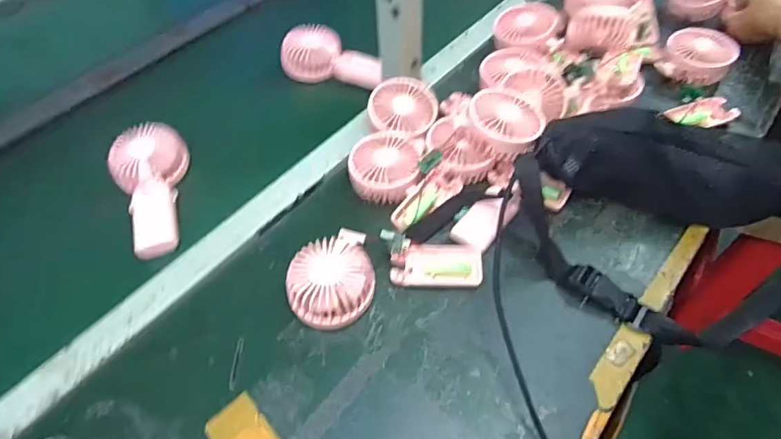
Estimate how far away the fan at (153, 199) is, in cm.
60.8
